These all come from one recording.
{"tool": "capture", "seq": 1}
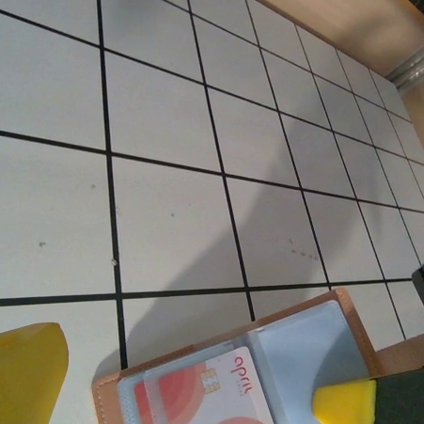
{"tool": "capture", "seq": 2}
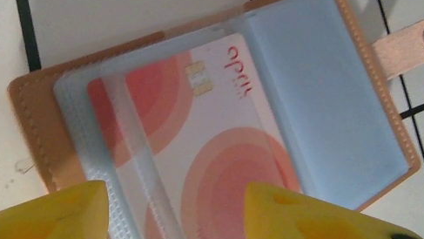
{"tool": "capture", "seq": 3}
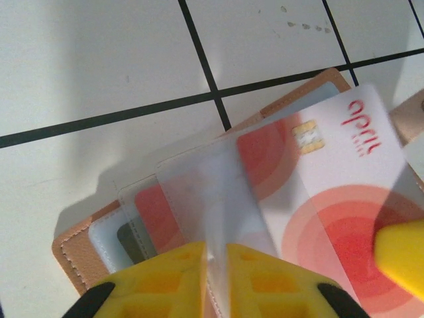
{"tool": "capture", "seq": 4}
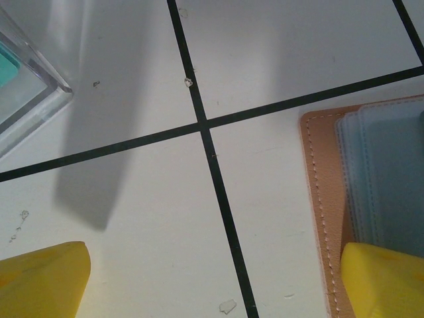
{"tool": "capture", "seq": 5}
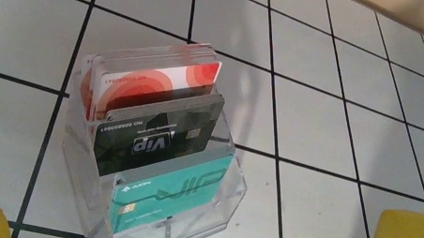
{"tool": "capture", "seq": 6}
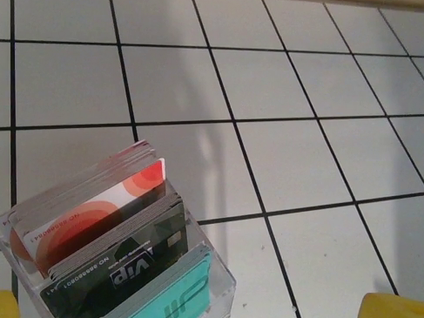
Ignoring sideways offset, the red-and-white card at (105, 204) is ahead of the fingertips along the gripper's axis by ten centimetres.
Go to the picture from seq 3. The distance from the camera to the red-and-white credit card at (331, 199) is ten centimetres.
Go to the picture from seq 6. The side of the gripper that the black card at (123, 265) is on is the left.
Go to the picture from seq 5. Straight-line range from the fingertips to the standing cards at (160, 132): fifteen centimetres.
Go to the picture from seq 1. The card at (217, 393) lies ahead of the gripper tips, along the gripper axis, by seven centimetres.
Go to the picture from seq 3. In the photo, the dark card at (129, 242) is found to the left of the gripper.
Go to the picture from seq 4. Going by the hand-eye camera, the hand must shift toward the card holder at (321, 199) up.
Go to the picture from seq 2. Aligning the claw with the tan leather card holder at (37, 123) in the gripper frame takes four centimetres left and one centimetre up.
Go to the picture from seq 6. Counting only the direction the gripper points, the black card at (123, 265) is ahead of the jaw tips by nine centimetres.
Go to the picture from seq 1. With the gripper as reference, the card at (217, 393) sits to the left.
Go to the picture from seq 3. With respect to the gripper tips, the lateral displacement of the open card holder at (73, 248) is five centimetres left.
